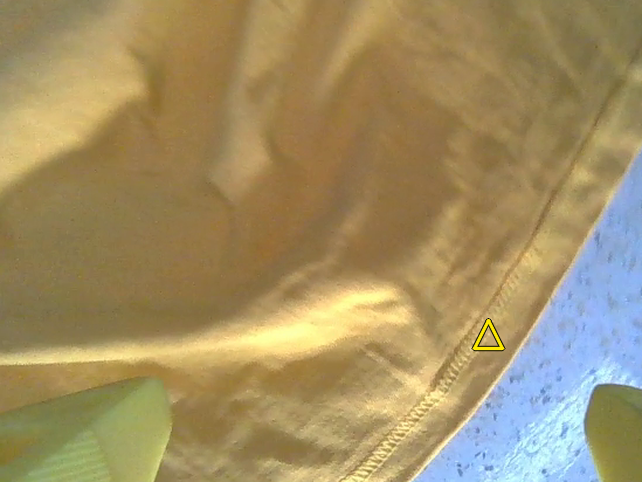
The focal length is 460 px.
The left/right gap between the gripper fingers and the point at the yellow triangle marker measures 5 centimeters right.
